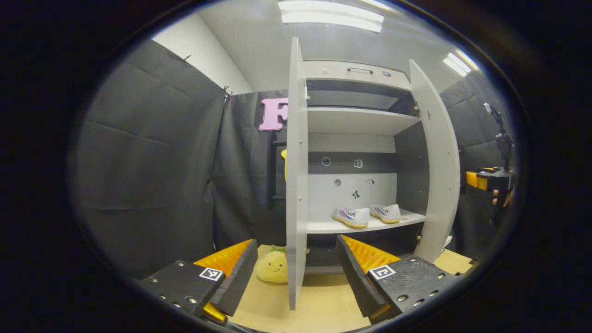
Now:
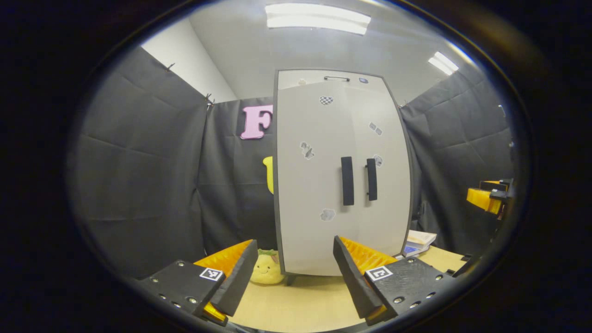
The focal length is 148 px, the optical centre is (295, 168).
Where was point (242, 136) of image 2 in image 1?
[260, 127]
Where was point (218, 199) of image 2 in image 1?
[232, 191]
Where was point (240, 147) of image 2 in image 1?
[257, 138]
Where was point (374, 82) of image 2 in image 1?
[397, 76]
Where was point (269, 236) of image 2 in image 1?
[282, 232]
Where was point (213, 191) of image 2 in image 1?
[228, 182]
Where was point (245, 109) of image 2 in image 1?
[263, 101]
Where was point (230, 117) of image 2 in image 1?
[248, 109]
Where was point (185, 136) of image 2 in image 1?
[201, 126]
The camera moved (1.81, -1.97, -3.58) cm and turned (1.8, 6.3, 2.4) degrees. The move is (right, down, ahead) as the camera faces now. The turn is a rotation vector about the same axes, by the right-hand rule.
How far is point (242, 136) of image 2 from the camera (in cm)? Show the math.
Match in image 1: (260, 127)
Lens distortion: too large to triangulate
Estimated depth ~ 110.2 cm
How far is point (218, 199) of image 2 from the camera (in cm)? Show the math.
Match in image 1: (232, 191)
Lens distortion: too large to triangulate
Estimated depth ~ 96.9 cm
